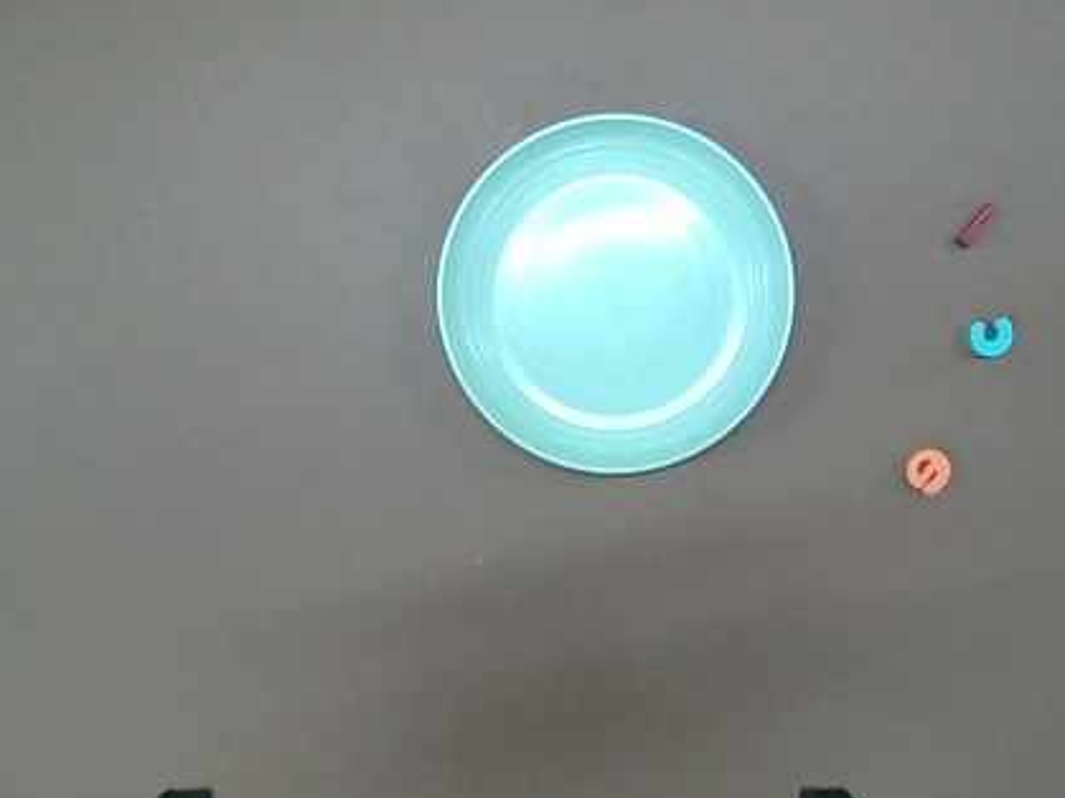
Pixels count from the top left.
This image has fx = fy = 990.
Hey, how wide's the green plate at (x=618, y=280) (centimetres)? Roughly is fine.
Roughly 20 centimetres.

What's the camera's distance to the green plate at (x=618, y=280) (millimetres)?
Roughly 561 millimetres.

